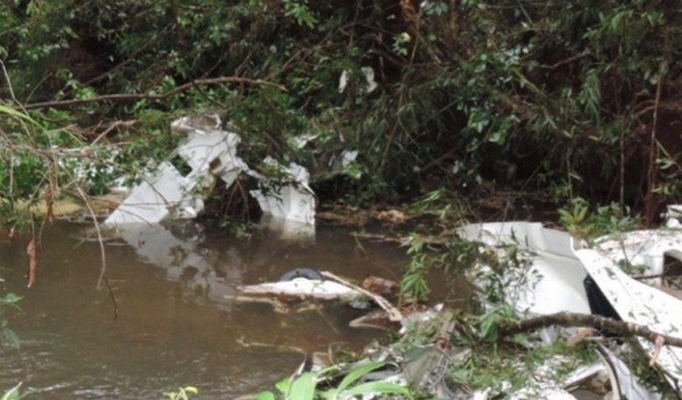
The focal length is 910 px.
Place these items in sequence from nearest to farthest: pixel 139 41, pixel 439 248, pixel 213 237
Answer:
pixel 439 248, pixel 213 237, pixel 139 41

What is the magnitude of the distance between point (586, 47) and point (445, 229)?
1.44 metres

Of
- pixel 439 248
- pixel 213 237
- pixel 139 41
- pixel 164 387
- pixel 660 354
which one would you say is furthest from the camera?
pixel 139 41

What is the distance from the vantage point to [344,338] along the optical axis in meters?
3.99

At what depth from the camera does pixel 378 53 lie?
20.5 feet

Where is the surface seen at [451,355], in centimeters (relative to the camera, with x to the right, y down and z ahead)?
(36, 50, 293)

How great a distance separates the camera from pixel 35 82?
7081 mm

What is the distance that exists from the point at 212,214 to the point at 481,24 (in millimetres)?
2076

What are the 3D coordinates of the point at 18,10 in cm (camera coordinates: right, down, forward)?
(-267, -157, 741)

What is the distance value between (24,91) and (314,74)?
2.39 meters

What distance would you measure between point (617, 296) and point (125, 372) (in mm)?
1879

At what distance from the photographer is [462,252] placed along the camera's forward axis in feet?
12.7

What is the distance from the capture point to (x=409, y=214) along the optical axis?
568 centimetres

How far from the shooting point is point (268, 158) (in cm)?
573

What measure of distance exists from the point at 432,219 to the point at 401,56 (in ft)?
3.84

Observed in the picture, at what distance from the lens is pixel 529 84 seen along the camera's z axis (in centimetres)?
532

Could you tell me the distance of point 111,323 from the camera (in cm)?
404

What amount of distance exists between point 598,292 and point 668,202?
1.78 metres

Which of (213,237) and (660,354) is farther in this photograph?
(213,237)

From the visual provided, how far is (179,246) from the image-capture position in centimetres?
535

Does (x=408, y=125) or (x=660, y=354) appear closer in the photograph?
(x=660, y=354)

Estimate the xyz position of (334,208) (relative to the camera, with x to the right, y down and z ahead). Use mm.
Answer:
(-42, 54, 5974)
